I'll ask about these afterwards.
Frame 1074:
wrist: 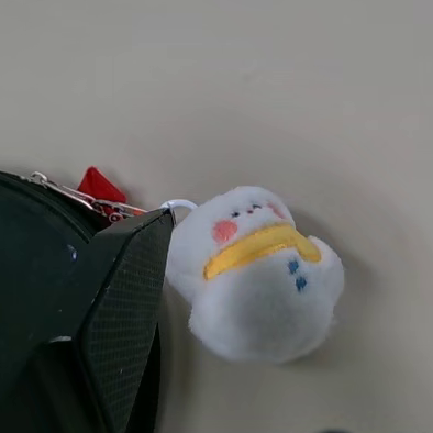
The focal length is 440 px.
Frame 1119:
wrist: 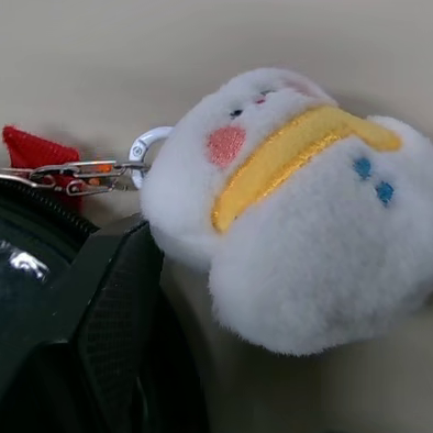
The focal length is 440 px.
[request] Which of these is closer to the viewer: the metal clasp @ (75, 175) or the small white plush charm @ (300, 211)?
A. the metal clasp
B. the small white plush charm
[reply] B. the small white plush charm
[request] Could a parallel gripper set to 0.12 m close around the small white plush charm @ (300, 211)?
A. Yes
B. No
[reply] A. Yes
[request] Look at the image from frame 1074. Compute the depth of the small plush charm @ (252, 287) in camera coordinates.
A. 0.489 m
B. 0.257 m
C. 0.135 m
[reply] C. 0.135 m
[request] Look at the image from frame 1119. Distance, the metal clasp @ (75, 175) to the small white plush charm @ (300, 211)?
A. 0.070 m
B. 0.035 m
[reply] A. 0.070 m
